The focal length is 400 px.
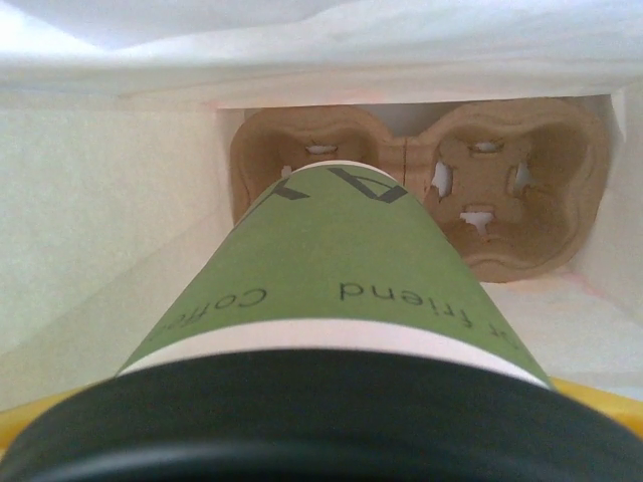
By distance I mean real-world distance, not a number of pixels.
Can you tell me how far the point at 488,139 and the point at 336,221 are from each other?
188 millimetres

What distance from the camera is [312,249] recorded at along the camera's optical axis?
8.3 cm

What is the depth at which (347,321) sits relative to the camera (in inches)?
2.44

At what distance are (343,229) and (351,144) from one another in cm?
16.1

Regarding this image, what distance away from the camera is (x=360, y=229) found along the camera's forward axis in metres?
0.093

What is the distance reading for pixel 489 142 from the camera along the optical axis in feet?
0.819

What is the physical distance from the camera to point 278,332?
0.060 m

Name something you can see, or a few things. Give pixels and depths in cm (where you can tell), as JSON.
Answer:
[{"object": "coffee cup", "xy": [332, 272], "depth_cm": 7.5}, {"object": "paper bag", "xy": [100, 301]}, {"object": "cardboard carrier", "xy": [522, 190]}]

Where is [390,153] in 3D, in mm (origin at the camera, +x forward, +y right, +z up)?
(233, 43, 53)

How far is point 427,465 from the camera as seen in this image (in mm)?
45

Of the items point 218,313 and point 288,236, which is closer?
point 218,313

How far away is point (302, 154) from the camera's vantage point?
25.1cm

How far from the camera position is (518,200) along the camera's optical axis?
26.7 centimetres

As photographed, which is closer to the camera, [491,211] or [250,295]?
[250,295]

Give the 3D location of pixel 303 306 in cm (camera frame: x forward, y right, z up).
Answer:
(6.6, -0.2, -1.1)

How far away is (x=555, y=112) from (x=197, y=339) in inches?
9.11
